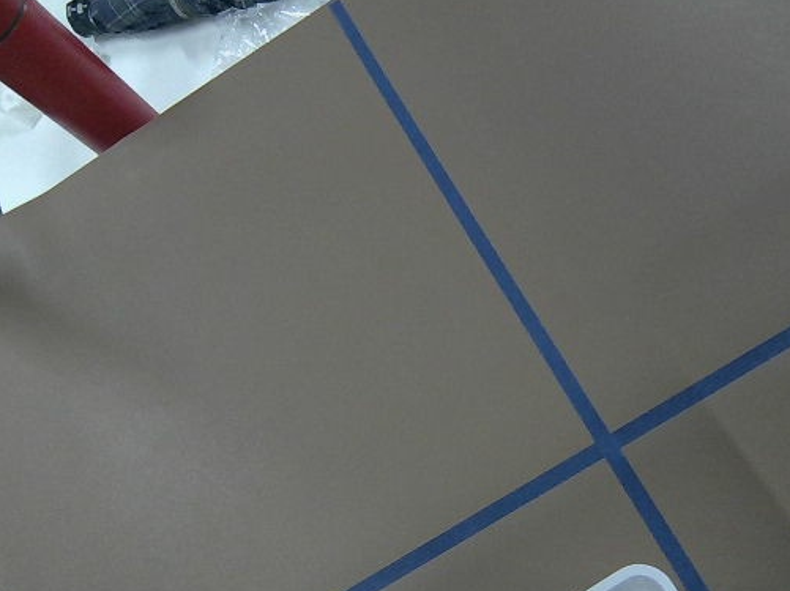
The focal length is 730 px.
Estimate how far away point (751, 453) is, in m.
0.40
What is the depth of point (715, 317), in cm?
42.1
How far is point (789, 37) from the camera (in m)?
0.46
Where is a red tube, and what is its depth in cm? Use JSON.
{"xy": [5, 29], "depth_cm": 50.7}
